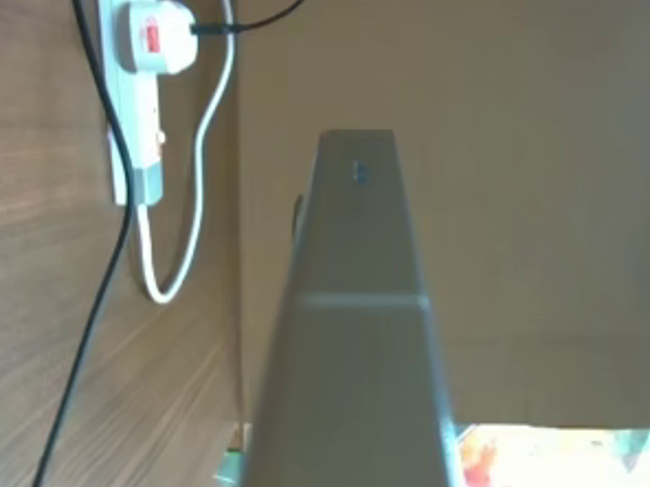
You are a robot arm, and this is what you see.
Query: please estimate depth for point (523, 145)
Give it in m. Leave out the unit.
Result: 0.944
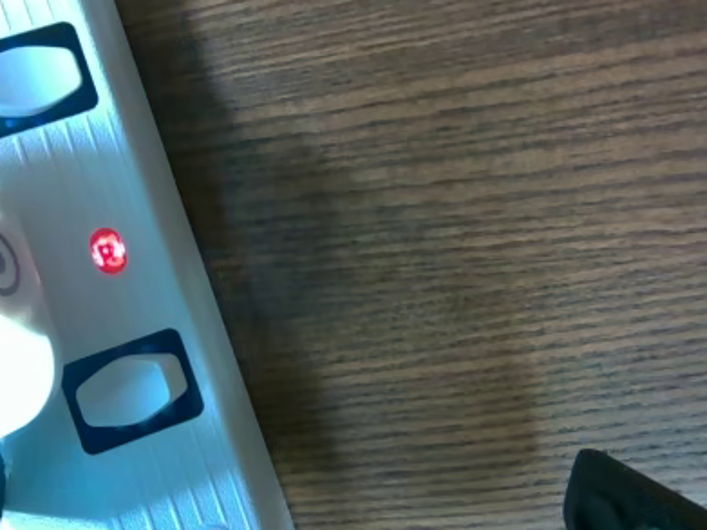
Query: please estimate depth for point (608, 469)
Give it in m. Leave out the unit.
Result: 0.089
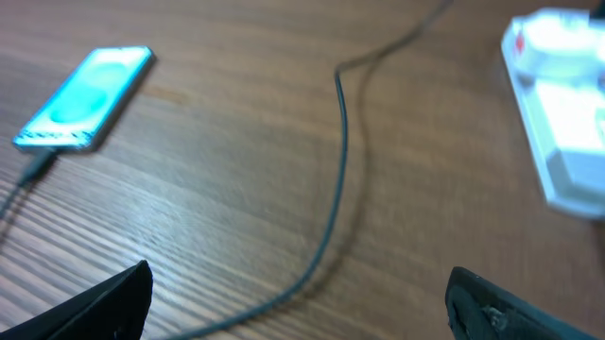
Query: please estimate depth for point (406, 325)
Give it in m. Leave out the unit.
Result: 0.155
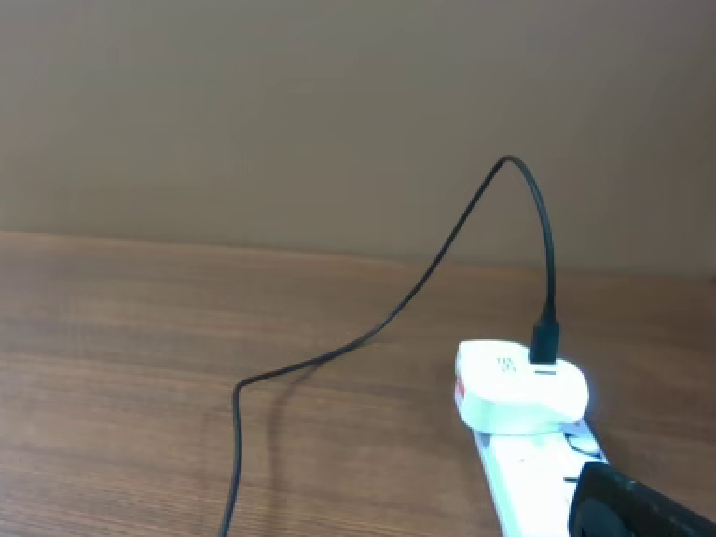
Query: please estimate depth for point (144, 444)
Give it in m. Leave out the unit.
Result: 0.356
